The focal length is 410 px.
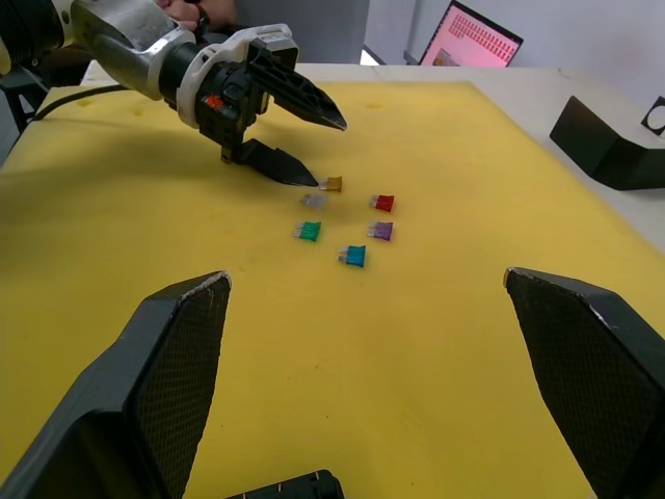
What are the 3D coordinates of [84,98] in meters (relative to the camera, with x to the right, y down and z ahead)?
(-0.266, -0.163, 0.433)

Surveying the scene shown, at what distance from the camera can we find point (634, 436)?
61 millimetres

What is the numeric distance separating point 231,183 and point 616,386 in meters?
0.320

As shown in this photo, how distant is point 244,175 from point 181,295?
0.970 feet

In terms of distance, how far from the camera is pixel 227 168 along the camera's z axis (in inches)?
14.21

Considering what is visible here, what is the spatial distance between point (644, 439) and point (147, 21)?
387 millimetres

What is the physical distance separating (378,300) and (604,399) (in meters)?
0.202

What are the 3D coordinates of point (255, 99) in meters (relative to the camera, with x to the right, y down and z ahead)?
(-0.062, -0.120, 0.324)

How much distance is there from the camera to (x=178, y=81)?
317mm

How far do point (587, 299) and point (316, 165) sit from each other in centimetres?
33.2

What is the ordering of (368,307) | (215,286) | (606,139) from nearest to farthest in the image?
(215,286) < (368,307) < (606,139)

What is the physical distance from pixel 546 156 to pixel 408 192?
206 mm

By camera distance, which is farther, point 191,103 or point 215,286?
point 191,103

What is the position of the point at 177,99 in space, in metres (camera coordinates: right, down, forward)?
(-0.121, -0.117, 0.316)

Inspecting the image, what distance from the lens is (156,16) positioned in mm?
327

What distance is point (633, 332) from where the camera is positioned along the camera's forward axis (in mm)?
66

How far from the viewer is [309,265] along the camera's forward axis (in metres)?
0.286

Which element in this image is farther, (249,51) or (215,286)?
(249,51)

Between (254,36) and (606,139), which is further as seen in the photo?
(606,139)

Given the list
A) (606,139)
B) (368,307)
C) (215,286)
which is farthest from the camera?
(606,139)

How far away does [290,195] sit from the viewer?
34.5cm

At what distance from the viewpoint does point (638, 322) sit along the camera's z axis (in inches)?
2.67

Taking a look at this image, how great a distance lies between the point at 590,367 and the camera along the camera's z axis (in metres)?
0.071
